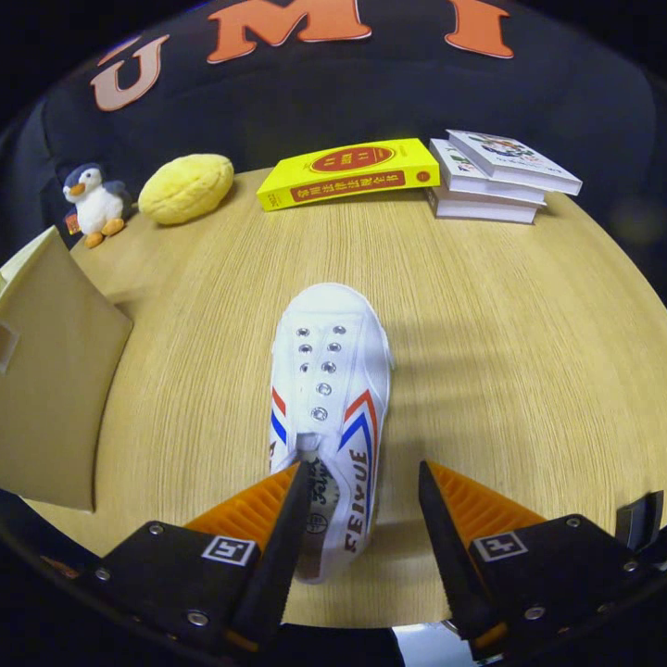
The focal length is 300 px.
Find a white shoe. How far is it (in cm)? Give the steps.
Pixel: (333, 358)
Endpoints: (269, 431), (379, 436)
Span in the image = √((379 − 269)² + (436 − 431)²) = 110 px
Actual span ≈ 6.2 cm
Distance = focal length × actual span ÷ span in the image = 300 × 6.2 ÷ 110 = 16.9 cm
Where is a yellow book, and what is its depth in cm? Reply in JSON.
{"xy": [377, 165], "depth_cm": 34.1}
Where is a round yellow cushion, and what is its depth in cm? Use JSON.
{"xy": [184, 191], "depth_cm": 33.9}
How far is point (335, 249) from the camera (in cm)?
32.6
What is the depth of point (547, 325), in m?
0.25
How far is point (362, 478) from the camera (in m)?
0.15
